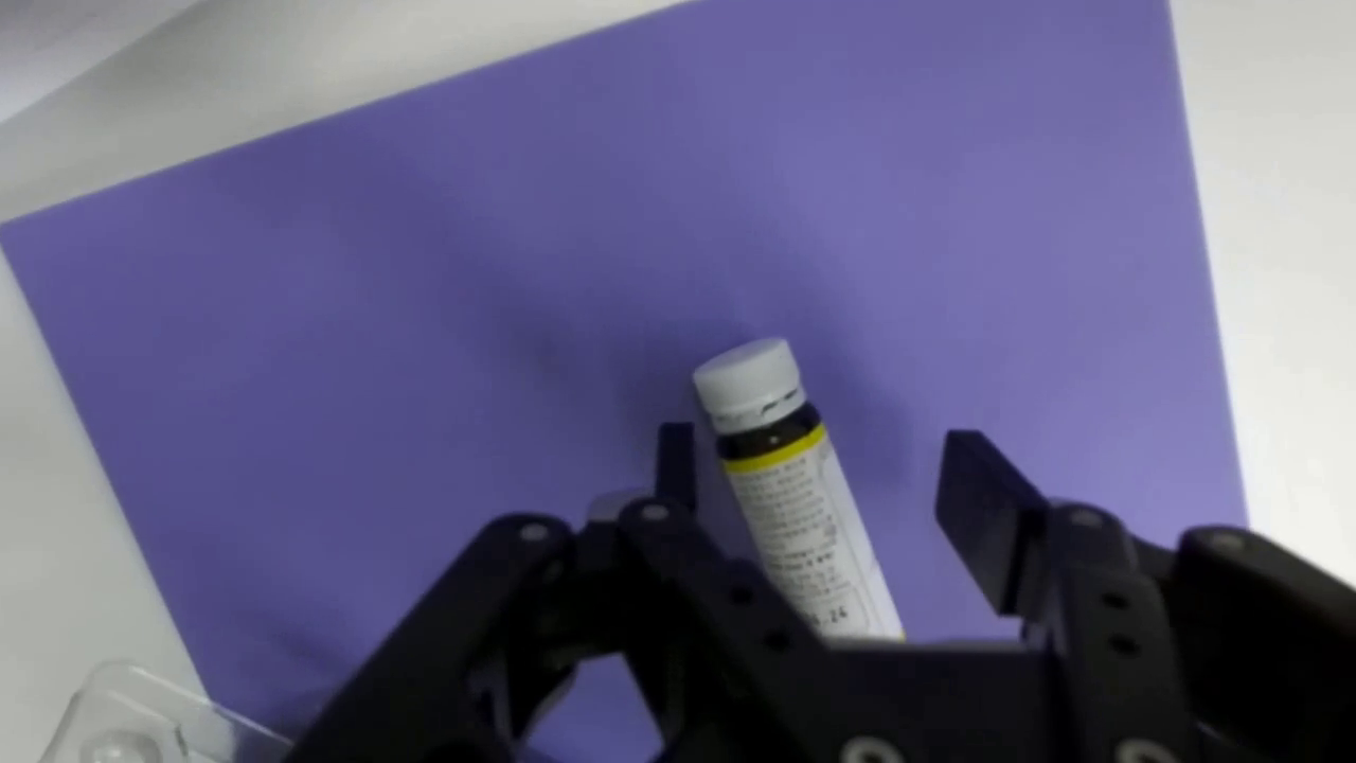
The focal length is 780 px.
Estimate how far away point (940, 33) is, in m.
0.17
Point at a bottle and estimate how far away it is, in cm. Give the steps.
Location: (810, 529)
Endpoints: (747, 522), (847, 483)
Apparent size = √((847 - 747)² + (522 - 483)²) = 107 px
Actual size ≈ 2.3 cm
Distance = focal length × actual size / apparent size = 780 × 2.3 / 107 = 16.8 cm
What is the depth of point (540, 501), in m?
0.19
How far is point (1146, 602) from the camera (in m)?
0.10
